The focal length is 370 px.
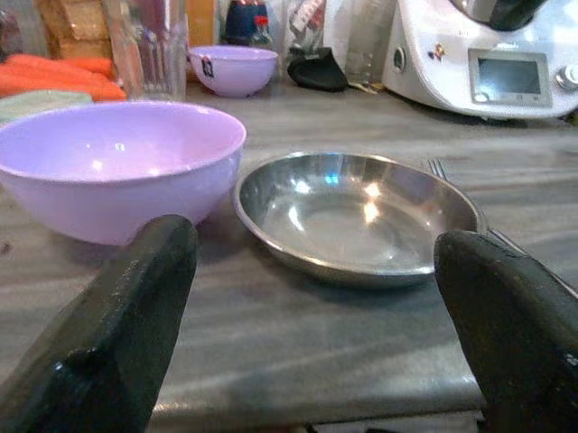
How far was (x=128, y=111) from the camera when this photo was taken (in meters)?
0.265

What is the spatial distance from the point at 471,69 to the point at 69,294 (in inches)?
21.79

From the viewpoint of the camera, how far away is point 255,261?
218 millimetres

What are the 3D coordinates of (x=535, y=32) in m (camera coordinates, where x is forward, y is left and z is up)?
(0.535, -0.362, 0.271)

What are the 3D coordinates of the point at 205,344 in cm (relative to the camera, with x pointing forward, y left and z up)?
(16.7, 3.9, -5.9)

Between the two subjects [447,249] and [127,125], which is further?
[127,125]

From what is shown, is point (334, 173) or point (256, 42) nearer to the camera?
point (334, 173)

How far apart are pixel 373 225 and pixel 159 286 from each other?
0.202 meters

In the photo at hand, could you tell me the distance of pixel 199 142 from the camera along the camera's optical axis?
0.880ft

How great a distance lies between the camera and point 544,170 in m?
0.382

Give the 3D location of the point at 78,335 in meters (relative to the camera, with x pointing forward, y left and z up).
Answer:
(0.057, 0.033, -0.019)

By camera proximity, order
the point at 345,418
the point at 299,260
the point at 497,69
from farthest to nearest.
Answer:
1. the point at 497,69
2. the point at 299,260
3. the point at 345,418

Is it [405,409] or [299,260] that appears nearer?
[405,409]

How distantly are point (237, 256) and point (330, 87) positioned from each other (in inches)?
19.90

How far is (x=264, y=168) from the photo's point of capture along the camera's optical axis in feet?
0.839

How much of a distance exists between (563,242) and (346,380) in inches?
8.28

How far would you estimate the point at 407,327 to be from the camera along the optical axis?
0.183 meters

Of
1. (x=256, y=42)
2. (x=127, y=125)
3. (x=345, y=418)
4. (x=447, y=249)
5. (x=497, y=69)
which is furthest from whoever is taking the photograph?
(x=256, y=42)

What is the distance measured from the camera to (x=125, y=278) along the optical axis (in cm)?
6.9

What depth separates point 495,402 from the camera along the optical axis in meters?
0.073

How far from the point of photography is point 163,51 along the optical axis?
381mm

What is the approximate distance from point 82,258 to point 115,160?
0.078 m

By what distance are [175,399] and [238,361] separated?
0.096 ft
